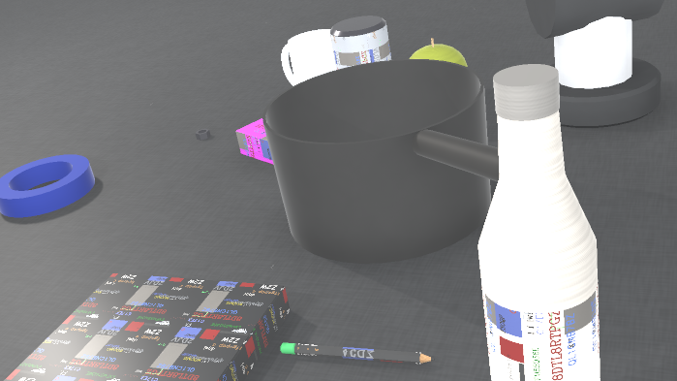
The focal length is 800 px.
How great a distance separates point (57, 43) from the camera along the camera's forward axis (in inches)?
65.25

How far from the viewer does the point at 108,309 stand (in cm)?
65.1

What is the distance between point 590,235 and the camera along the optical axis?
1.343ft

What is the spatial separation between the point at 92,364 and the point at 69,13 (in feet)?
4.990

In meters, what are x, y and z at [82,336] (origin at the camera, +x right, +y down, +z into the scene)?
(-0.200, 0.114, 0.622)

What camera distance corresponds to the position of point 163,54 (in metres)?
1.429

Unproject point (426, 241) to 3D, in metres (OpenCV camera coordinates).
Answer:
(0.075, 0.044, 0.687)

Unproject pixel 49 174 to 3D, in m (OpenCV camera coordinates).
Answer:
(-0.356, -0.019, 0.982)

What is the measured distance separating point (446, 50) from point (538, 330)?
1.959 ft

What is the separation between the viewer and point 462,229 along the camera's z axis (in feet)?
2.302

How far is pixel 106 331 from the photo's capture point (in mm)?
624

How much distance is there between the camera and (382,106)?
2.727ft

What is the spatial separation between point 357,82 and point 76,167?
0.362 metres

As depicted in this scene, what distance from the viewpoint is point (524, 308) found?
1.346ft

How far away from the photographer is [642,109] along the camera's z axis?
2.805 ft

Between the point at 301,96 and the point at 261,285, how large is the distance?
0.750ft

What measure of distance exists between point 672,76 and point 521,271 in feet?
2.132
